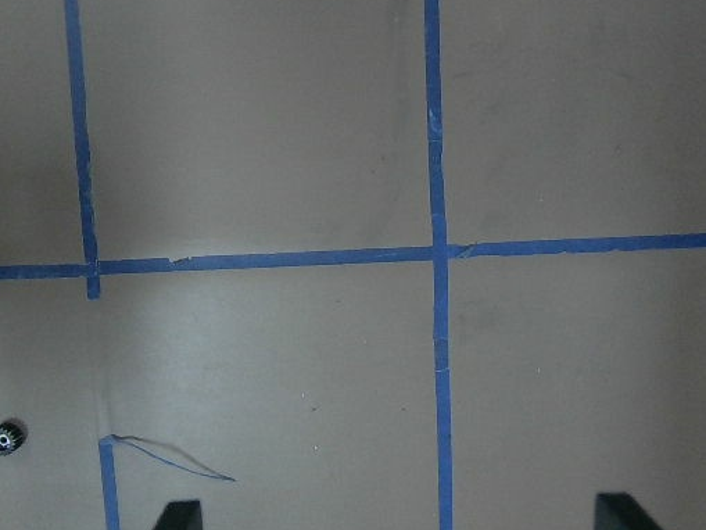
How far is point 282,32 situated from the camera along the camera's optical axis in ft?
1.44

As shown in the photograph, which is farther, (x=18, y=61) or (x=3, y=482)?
(x=3, y=482)

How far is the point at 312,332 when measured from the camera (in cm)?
45.9

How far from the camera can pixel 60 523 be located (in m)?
0.47

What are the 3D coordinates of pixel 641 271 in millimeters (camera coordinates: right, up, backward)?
(202, -4, -454)

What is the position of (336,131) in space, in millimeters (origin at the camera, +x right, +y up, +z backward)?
(-11, 92, -444)

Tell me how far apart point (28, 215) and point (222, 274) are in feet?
0.47

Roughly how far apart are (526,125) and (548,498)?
27.0cm

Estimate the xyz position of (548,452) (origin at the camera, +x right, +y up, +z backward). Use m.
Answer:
(0.142, -0.137, -0.468)

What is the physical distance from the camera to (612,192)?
1.472ft

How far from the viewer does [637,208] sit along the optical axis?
450mm

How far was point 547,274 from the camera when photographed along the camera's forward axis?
45.4 centimetres

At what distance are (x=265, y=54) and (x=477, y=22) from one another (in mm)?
144

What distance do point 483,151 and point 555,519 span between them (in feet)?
0.90

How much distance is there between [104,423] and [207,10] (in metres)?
0.30

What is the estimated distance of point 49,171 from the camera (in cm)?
44.8

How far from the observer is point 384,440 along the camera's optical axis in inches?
18.40

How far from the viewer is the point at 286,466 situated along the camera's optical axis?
1.540ft

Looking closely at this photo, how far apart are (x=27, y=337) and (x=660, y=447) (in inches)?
18.30
